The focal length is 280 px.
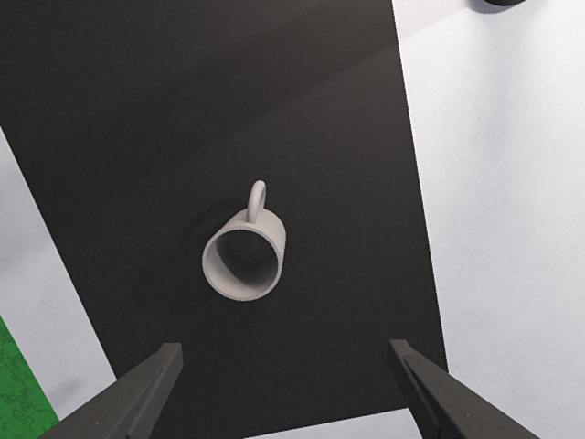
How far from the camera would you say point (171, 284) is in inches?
13.95

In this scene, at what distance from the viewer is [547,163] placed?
1.026ft

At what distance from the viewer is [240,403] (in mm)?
393

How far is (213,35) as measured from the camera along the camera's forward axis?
0.951ft

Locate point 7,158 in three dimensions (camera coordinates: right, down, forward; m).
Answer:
(-0.327, -0.070, 0.323)

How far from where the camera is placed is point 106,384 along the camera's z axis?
1.281ft

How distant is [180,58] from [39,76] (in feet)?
0.51

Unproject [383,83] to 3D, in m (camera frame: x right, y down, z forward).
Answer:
(0.096, -0.143, 0.297)

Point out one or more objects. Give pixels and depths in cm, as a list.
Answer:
- mug (247, 251): 33.8 cm

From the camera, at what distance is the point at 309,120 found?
0.31 metres

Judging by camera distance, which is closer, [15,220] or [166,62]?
[166,62]

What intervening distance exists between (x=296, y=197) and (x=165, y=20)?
0.741 ft

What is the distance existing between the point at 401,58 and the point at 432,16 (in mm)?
47

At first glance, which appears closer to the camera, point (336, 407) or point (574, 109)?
point (574, 109)

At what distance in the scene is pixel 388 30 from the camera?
0.29 meters

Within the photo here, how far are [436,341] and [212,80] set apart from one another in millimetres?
415

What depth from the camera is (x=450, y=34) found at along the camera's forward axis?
0.29 m
